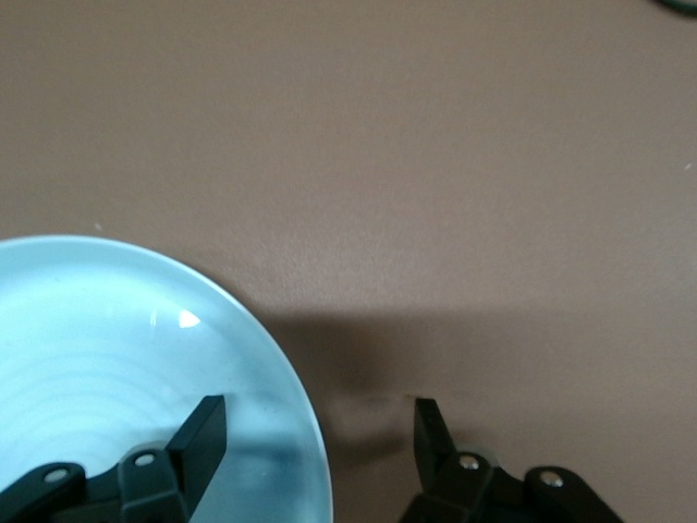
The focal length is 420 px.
how much do we shift the wrist sideways to center the fingers on the plate at [110, 349]
Give it in millimetres.

Left by 77 mm

up or down in the cam view to aim at the plate at [110, 349]

Up

